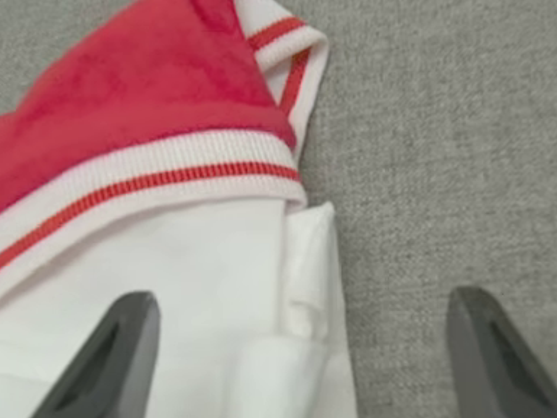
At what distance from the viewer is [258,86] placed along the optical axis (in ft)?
0.453

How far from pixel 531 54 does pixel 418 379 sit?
6.7 centimetres

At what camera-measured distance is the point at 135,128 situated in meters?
0.132

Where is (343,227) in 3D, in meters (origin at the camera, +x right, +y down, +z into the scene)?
(0.012, 0.003, 0.130)

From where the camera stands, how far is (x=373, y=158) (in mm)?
136

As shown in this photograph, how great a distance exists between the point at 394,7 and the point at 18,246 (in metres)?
0.093

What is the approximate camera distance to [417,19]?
0.152 meters

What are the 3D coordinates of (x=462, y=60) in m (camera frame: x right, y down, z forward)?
(0.037, -0.030, 0.141)

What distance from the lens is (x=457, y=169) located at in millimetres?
128

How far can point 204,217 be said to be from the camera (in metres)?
0.124

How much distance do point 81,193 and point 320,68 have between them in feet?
0.188

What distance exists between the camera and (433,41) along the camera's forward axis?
0.147m

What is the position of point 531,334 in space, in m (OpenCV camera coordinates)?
(0.039, 0.019, 0.109)

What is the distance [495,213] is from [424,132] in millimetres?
23

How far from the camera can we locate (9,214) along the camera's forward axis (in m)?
0.133

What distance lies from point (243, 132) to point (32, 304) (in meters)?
0.048

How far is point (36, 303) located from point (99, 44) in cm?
5.4

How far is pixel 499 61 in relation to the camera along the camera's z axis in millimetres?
138
